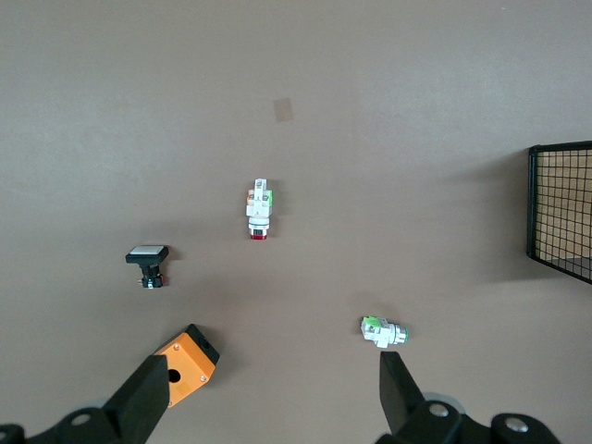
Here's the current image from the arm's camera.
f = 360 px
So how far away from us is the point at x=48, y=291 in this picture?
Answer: 21.6 in
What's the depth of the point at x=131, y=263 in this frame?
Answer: 19.7 in
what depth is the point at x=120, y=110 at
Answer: 19.5 in
